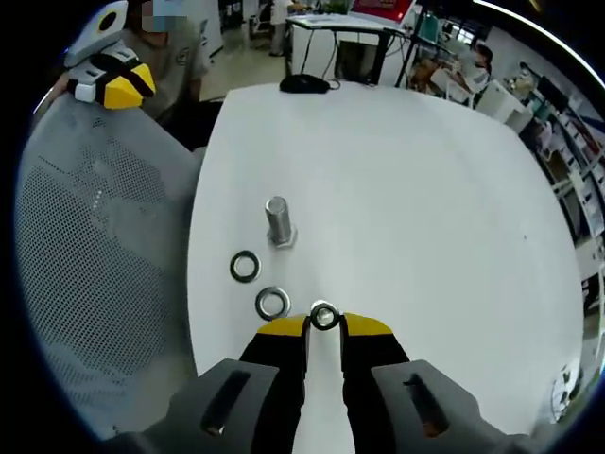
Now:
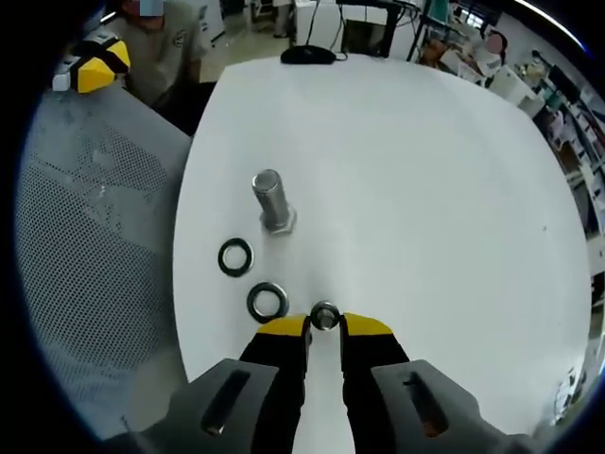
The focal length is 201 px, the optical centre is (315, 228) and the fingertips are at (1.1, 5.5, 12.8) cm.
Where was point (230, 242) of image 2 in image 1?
[240, 254]
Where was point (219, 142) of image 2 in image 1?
[227, 166]
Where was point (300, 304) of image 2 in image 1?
[301, 305]
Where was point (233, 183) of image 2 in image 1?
[241, 203]
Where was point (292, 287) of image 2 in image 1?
[294, 291]
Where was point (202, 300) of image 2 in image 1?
[215, 303]
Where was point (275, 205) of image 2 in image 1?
[281, 224]
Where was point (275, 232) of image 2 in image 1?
[279, 246]
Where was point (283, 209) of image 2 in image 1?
[286, 228]
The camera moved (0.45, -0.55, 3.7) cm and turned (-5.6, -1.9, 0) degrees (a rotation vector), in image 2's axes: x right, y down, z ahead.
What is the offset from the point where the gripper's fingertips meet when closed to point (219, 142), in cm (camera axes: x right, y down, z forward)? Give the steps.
In image 1: (227, 166)
Lens distortion: too large to triangulate
Depth by eye ≈ 22.4 cm
Right of the camera ≈ -12.5 cm
Down from the camera ≈ -11.3 cm
From the fingertips = (right, down, depth) − fingertips = (-12.5, -11.3, 22.4) − (1.1, 5.5, 12.8) = (-13.6, -16.8, 9.6) cm
If I closed now, would that point be between the fingertips? no
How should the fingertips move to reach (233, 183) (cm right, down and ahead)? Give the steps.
In image 1: (241, 203)
Lens distortion: too large to triangulate
Depth by eye ≈ 20.1 cm
Right of the camera ≈ -8.8 cm
Down from the camera ≈ -4.8 cm
From the fingertips = (right, down, depth) − fingertips = (-8.8, -4.8, 20.1) − (1.1, 5.5, 12.8) = (-9.9, -10.3, 7.3) cm
If I closed now, would that point be between the fingertips? no
